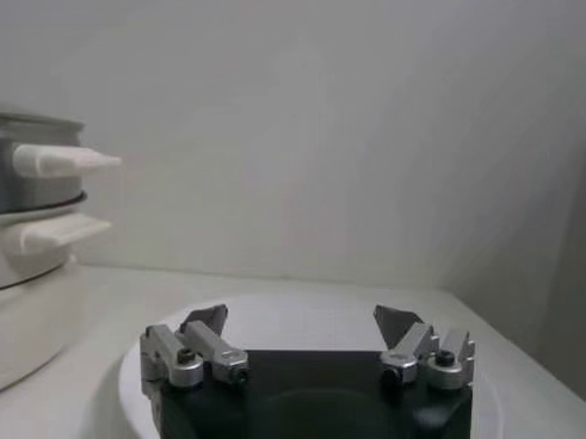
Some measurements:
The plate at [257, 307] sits 47 cm from the camera.
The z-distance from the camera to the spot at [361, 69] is 59 cm.
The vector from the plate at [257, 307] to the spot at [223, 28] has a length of 40 cm.
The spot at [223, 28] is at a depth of 57 cm.
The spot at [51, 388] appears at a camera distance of 32 cm.
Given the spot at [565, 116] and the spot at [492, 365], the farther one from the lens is the spot at [565, 116].
